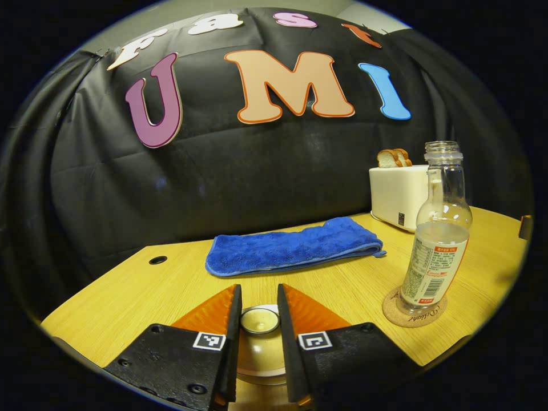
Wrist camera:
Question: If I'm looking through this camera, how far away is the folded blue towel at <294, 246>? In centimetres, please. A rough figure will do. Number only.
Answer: 31

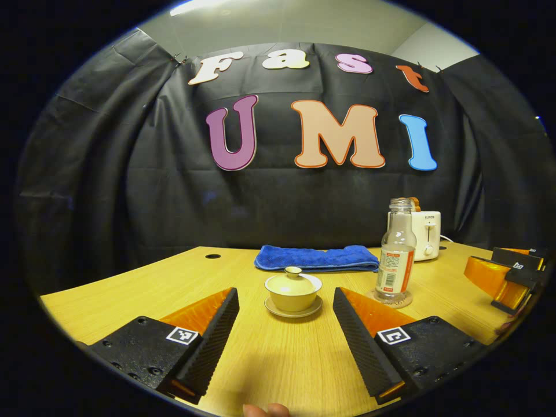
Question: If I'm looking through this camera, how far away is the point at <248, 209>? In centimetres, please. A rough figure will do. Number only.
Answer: 69

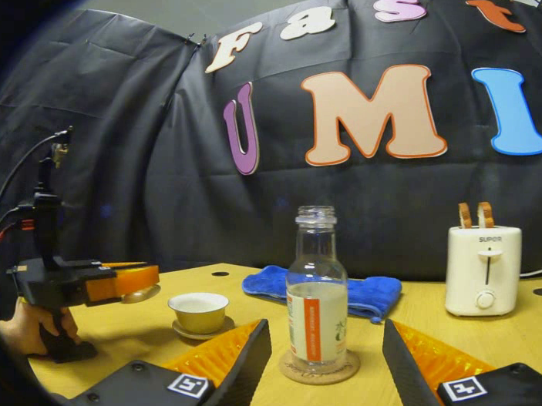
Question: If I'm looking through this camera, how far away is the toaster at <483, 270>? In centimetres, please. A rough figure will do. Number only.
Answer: 26

